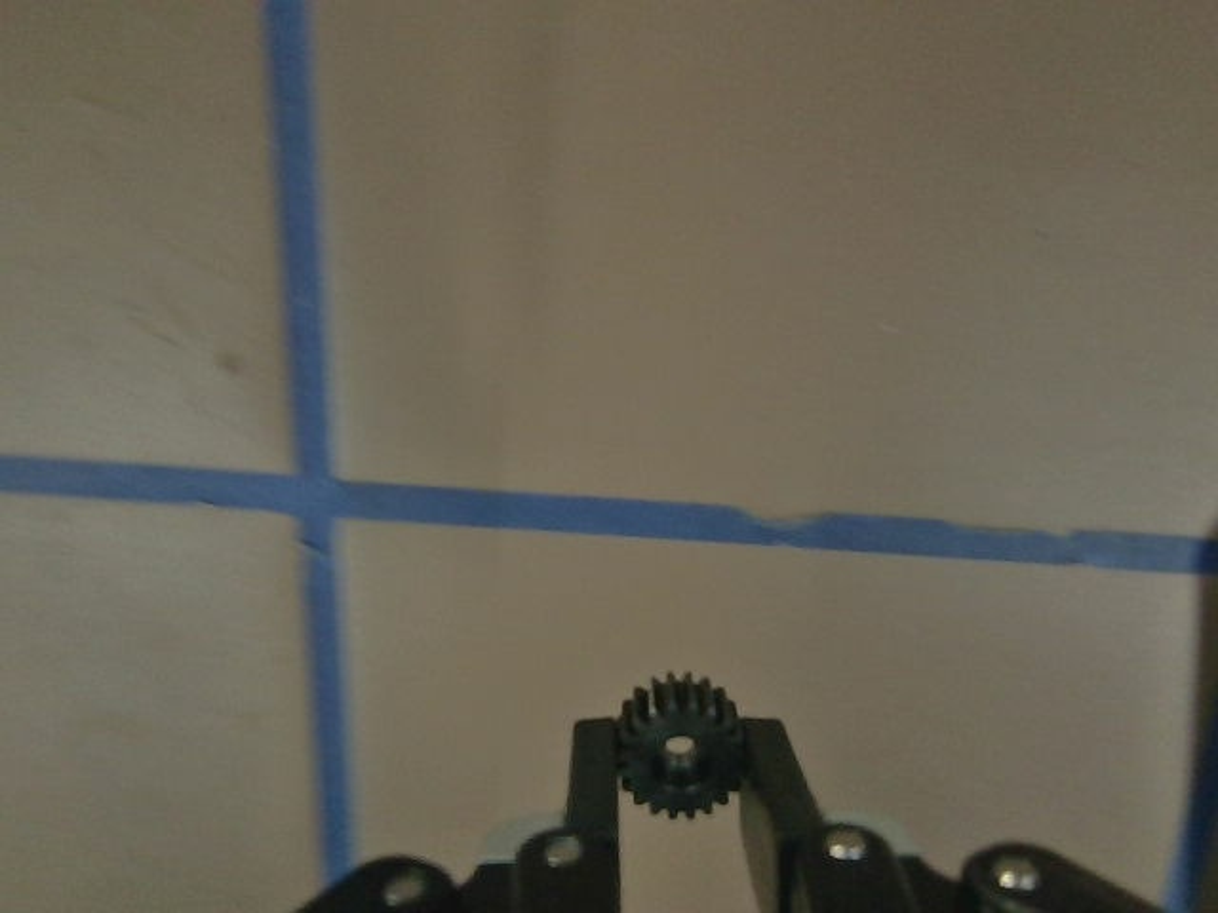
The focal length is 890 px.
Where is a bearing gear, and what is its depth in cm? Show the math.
Pixel: (678, 727)
Opposite edges: (680, 678), (680, 813)
Span in the image = 813 - 678 = 135 px
True span: about 2.1 cm
Depth = focal length * true span / span in the image = 890 * 2.1 / 135 = 13.8 cm
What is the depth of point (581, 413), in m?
0.21
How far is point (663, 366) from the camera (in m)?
0.21
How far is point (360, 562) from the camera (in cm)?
22.6
